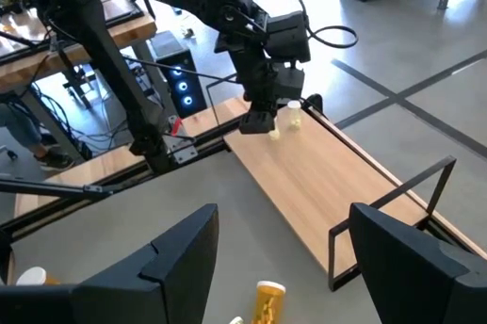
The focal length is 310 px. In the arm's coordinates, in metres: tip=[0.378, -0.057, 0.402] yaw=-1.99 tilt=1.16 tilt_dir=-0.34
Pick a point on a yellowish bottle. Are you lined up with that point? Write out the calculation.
Yellowish bottle: at (270, 290)
Where the gripper would land, going straight down: below the picture
Gap right in the picture ≈ -0.067 m
Gap up in the picture ≈ 0.138 m
Picture right, in the arm's axes = (cos(yaw), sin(yaw)) = (cos(-1.99), sin(-1.99)) = (-0.407, -0.913)
Picture up, in the arm's axes = (-sin(yaw), cos(yaw)) = (0.913, -0.407)
Move = gap right · picture right + gap up · picture up = -0.067 · (-0.407, -0.913) + 0.138 · (0.913, -0.407) = (0.153, 0.005) m
Target = tip + move = (0.378, -0.057) + (0.153, 0.005) = (0.531, -0.052) m
Length of the move = √(0.153² + 0.005²) = 0.153 m
Lined up (within 0.02 m)? 0.153 ≥ 0.02, so no
